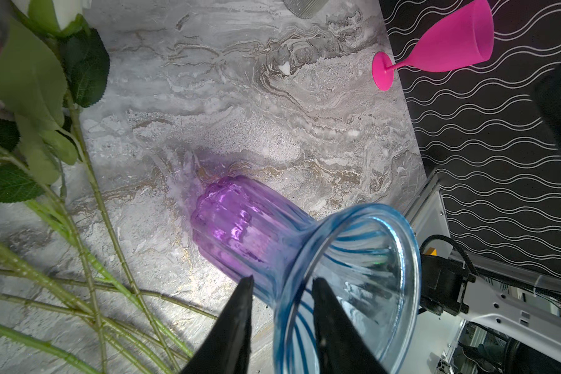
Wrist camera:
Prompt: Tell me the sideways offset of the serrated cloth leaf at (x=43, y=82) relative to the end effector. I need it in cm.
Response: 17.7 centimetres to the left to line up with the serrated cloth leaf at (x=43, y=82).

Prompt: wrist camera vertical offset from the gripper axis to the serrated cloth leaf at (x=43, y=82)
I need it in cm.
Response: Roughly 7.5 centimetres up.

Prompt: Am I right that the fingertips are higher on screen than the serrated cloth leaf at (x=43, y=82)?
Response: Nope.

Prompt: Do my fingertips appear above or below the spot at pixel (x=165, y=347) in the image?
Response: In the image, the fingertips are above the spot at pixel (x=165, y=347).

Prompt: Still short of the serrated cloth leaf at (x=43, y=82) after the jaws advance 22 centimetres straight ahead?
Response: Nope.

